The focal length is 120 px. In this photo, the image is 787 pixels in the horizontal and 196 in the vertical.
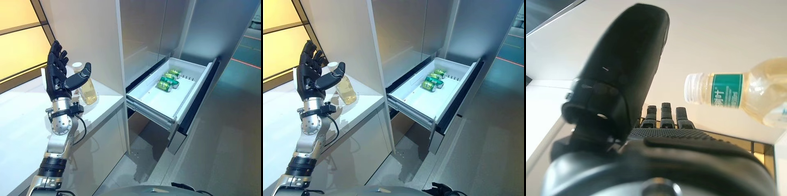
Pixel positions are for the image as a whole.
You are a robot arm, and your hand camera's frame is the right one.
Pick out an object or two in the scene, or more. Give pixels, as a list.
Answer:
- bottle [738,93]

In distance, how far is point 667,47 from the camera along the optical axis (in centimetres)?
27.3
